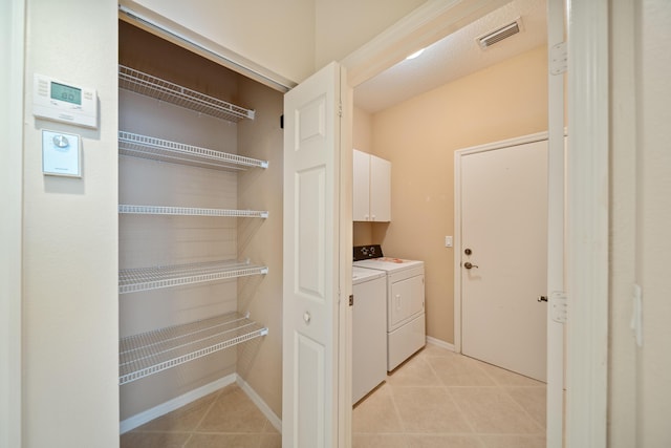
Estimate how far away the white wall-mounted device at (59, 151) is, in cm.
76.8
